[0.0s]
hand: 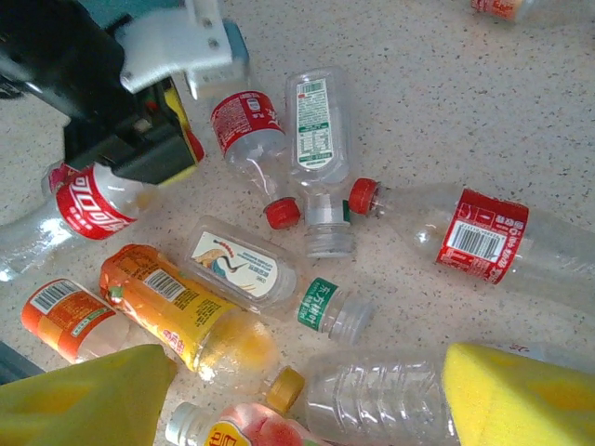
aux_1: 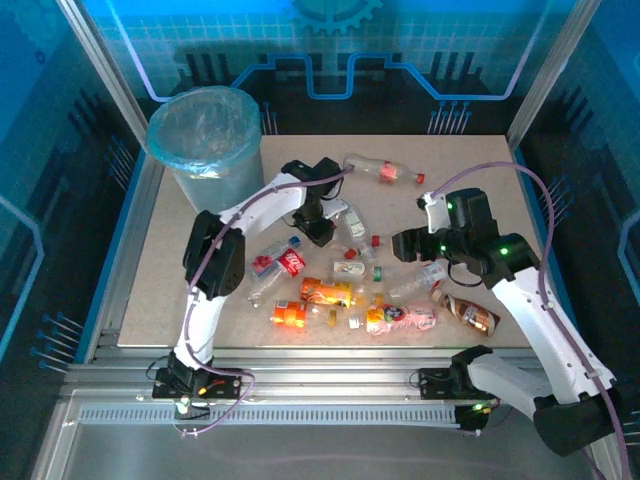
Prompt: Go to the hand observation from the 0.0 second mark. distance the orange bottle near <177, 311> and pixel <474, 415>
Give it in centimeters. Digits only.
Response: 25.7

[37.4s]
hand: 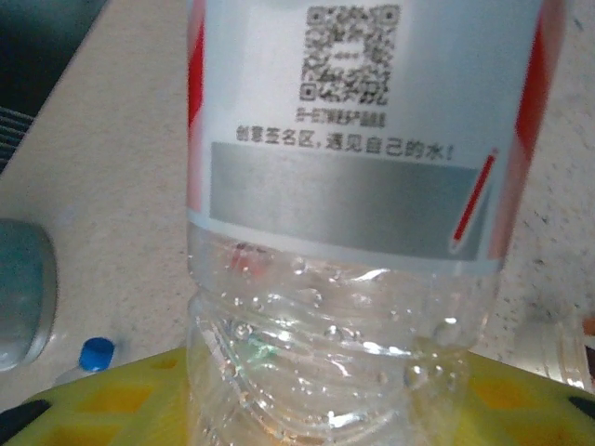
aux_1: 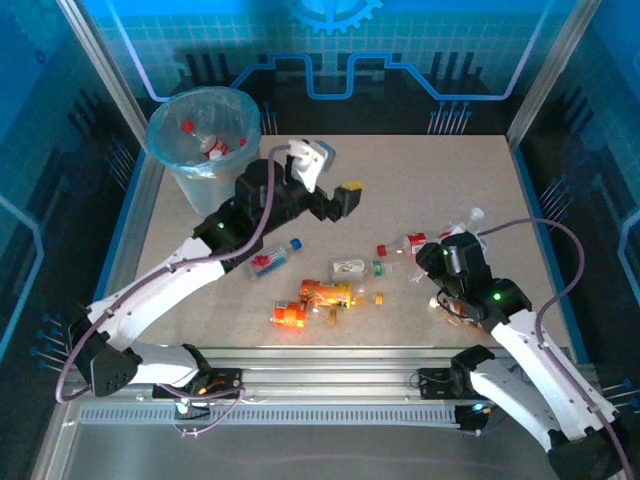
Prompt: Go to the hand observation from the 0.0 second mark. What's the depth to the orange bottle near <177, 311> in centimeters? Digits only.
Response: 29.4

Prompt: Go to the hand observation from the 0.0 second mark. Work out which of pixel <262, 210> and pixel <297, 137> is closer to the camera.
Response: pixel <297, 137>

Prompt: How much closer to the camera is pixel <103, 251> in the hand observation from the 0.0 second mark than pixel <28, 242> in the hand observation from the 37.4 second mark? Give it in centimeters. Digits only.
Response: 8.8

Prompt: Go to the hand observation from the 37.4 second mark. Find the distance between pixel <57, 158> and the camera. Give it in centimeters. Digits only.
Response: 53.6

